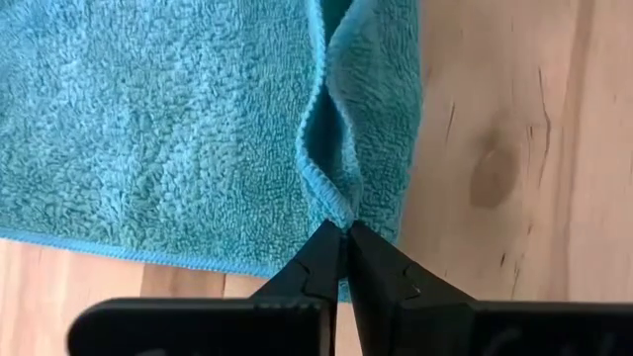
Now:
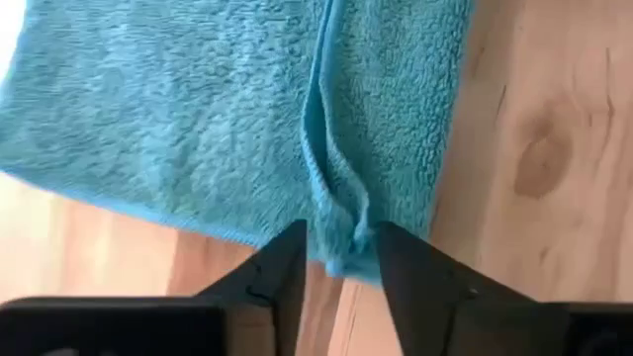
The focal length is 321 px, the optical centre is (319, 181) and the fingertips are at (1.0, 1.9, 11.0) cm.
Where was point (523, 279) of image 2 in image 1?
[484, 286]
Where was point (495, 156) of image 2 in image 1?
[449, 171]
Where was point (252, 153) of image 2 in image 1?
[218, 179]
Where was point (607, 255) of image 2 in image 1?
[558, 258]
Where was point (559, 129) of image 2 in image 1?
[504, 142]
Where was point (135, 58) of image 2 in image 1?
[90, 93]
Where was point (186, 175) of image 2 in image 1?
[152, 206]
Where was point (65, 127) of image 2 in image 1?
[18, 167]
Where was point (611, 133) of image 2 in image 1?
[550, 143]
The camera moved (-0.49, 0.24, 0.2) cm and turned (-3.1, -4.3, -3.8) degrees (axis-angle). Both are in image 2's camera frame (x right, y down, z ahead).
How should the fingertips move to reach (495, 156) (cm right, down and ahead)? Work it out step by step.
In image 1: (449, 171)
Lens distortion: small
With the camera's turn undone = (449, 171) rotated by (3.1, 4.3, 3.8) degrees = (479, 163)
Disparity in x = 479 - 495 = -16 px
Pixels from centre = 479 - 319 = 160 px
Depth = (focal length · move right - pixels from centre · move ahead) / disparity = (321 · (-0.49) - 160 · 0.2) / (-16) = (-157.29 - 32) / (-16) = -189.29 / (-16) = 11.8 cm
Right of the camera = (x - centre x) · depth / focal length = (495 - 319) · 11.8 / 321 = 6.5 cm
Down from the camera = (y - centre y) · depth / focal length = (156 - 181) · 11.8 / 321 = -0.9 cm
Offset = (right, down, depth) - fingertips = (6.5, -0.9, 11.8) - (1.0, 1.9, 11.0) = (5.5, -2.8, 0.8) cm
Between the fingers? no
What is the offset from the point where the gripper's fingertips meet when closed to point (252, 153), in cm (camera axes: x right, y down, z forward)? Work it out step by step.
In image 1: (218, 179)
Lens distortion: small
With the camera's turn undone = (218, 179) rotated by (3.1, 4.3, 3.8) degrees = (245, 156)
Disparity in x = 245 - 252 = -7 px, too small to triangulate
Estimated depth ≈ 13.3 cm
Right of the camera = (x - centre x) · depth / focal length = (252 - 319) · 13.3 / 321 = -2.8 cm
Down from the camera = (y - centre y) · depth / focal length = (153 - 181) · 13.3 / 321 = -1.2 cm
Offset = (right, down, depth) - fingertips = (-2.8, -1.2, 13.3) - (1.0, 1.9, 11.0) = (-3.8, -3.1, 2.3) cm
Between the fingers? no
